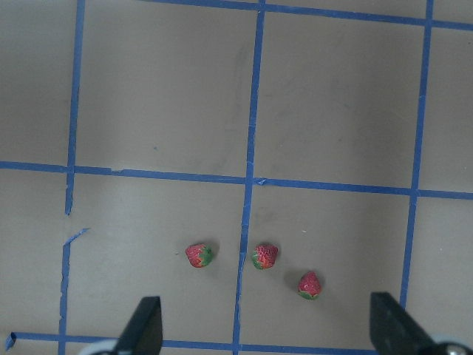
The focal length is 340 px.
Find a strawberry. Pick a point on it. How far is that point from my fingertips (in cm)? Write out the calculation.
Where the fingertips would meet: pixel (263, 302), depth ≈ 16.0 cm
Strawberry: pixel (199, 253), depth ≈ 45.1 cm
Ahead = object depth - fingertip depth = 45.1 - 16.0 = 29.1 cm
Right of the fingertips ≈ -6.2 cm
Down from the fingertips ≈ 4.0 cm
Distance = √(ahead² + right² + down²) = √(29.1² + (-6.2)² + 4.0²) = 30.0 cm
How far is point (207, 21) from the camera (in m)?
0.466
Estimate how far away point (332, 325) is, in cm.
49.2
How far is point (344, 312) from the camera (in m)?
0.492
